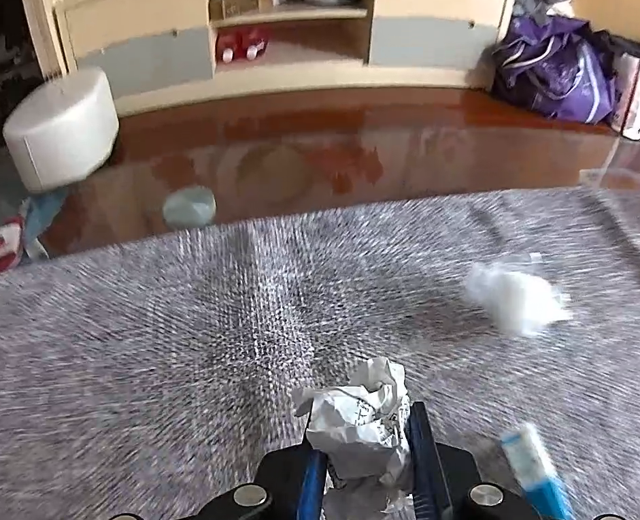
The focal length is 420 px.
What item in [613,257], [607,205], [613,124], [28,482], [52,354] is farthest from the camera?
[613,124]

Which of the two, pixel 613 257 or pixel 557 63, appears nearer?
pixel 613 257

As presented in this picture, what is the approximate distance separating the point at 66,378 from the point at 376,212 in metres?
0.24

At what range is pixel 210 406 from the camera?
20.9 centimetres

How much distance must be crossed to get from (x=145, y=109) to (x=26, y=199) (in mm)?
511

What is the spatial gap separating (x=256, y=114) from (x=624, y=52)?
137.4 centimetres

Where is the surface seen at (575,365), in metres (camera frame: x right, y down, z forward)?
(0.158, 0.063, 0.219)

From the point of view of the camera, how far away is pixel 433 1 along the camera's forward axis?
114.7 centimetres

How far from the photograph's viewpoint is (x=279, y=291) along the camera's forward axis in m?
0.26

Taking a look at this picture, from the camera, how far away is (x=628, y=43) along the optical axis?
116.2 cm

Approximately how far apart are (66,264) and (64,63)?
3.974ft

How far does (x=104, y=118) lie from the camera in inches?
39.35

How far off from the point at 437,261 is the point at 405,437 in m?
0.19

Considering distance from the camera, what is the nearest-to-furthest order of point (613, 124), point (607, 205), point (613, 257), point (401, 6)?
point (613, 257)
point (607, 205)
point (401, 6)
point (613, 124)

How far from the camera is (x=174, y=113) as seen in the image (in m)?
1.28

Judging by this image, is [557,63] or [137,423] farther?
[557,63]

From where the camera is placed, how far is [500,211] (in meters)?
0.31

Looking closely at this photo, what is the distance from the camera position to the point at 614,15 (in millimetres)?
1188

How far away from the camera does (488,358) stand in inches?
8.89

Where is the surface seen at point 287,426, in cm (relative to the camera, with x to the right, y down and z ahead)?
(-1.8, 8.4, 20.1)

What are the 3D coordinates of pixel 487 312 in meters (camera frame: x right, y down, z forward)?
(0.104, 0.031, 0.244)

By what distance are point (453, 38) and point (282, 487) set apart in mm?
1502

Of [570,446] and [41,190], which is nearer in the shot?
[570,446]
